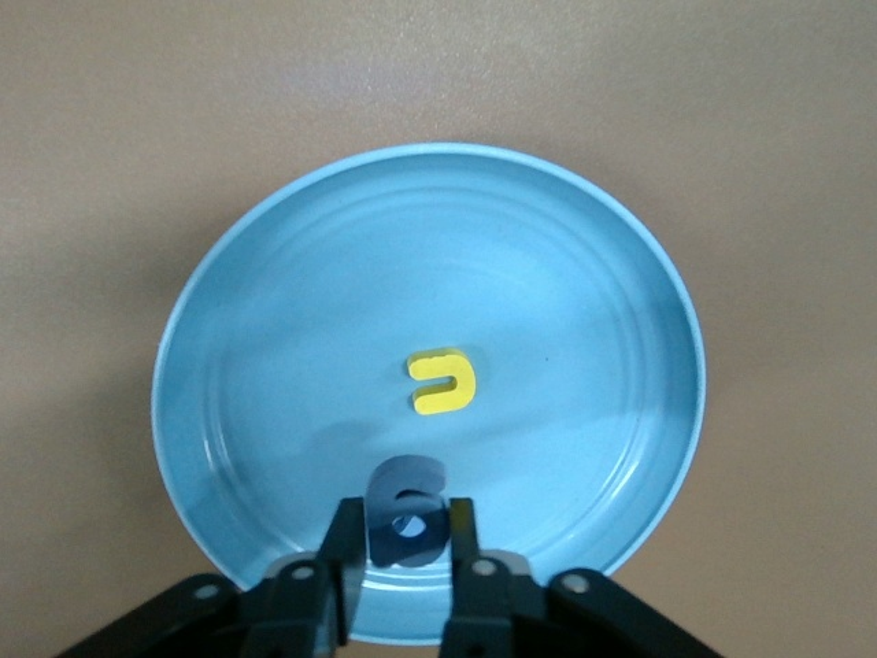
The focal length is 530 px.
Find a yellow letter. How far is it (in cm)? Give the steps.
Location: (441, 383)
Opposite edges: (437, 350), (448, 412)
Span in the image = √((448 - 437)² + (412 - 350)²) = 63 px
Actual span ≈ 2.4 cm
Depth = focal length · actual span / span in the image = 530 · 2.4 / 63 = 20.2 cm
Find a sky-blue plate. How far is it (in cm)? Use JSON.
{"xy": [548, 315], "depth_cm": 20.2}
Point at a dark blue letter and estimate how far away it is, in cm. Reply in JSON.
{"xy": [407, 514], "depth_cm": 14.6}
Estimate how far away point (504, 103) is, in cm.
18.0
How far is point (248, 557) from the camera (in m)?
0.204
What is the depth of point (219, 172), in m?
0.177
